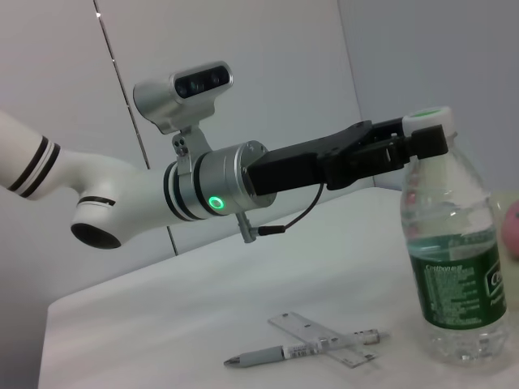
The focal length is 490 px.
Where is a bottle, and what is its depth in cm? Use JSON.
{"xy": [446, 211], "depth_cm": 33.4}
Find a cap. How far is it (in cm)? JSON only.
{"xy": [440, 115], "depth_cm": 32.7}
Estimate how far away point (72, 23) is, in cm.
74.0
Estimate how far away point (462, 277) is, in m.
0.337
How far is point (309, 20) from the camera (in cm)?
85.6
